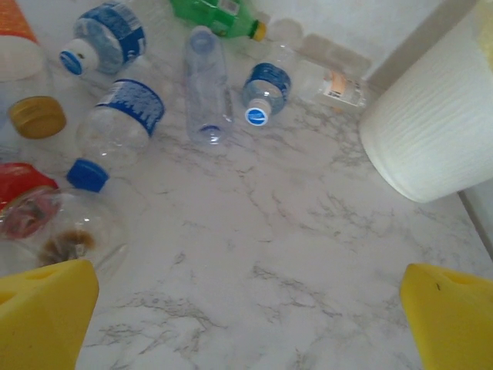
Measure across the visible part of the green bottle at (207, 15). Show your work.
Actual size ≈ 13.9 cm
Edges: (174, 12), (260, 21)
Size in pixels = sqrt((260 - 174)^2 + (21 - 12)^2) = 86 px
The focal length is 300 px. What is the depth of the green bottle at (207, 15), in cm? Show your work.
Distance from the camera = focal length * actual size / size in pixels = 300 * 13.9 / 86 = 48.5 cm
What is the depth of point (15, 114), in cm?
24.5
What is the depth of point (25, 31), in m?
0.265
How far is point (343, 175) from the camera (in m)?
0.487
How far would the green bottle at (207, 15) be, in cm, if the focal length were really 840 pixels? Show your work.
Distance from the camera = focal length * actual size / size in pixels = 840 * 13.9 / 86 = 135.8 cm
